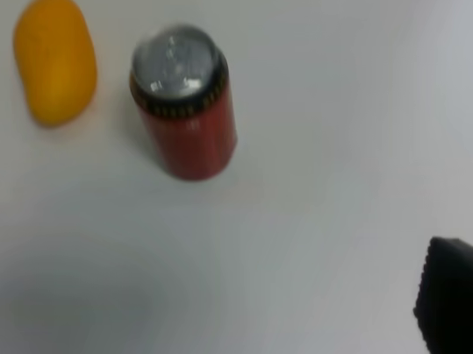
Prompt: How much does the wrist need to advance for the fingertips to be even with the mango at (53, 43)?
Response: 322 mm

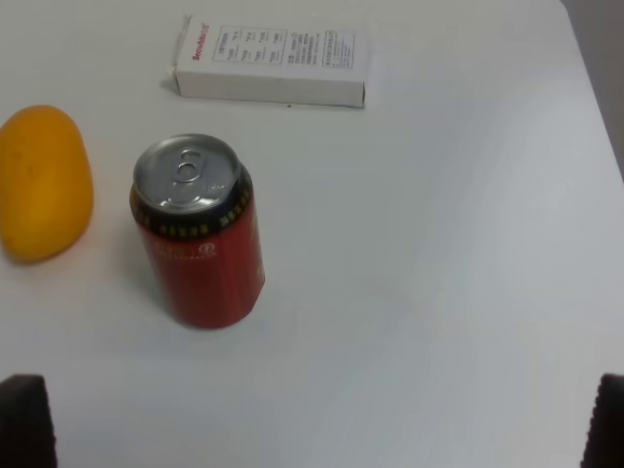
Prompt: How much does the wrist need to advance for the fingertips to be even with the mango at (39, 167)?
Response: 316 mm

